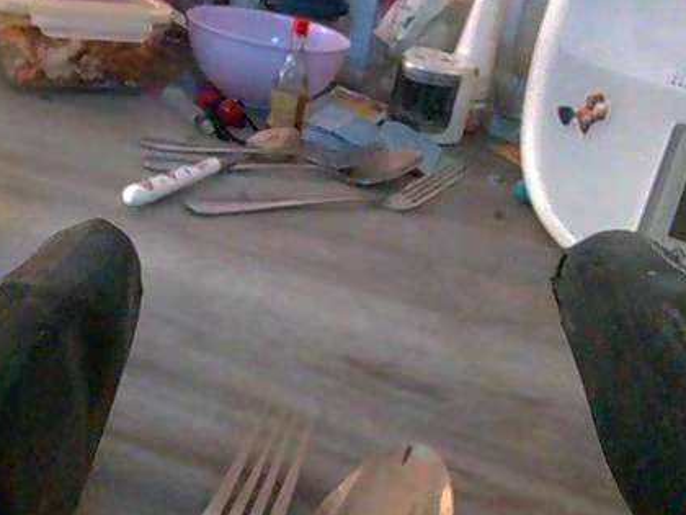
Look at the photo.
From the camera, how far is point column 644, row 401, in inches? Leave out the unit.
3.1

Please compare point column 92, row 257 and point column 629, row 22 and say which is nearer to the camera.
point column 92, row 257

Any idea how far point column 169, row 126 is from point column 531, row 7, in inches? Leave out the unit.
13.3

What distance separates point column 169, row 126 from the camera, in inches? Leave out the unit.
17.9

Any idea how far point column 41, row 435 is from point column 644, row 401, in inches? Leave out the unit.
2.6

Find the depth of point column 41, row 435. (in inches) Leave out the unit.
2.6

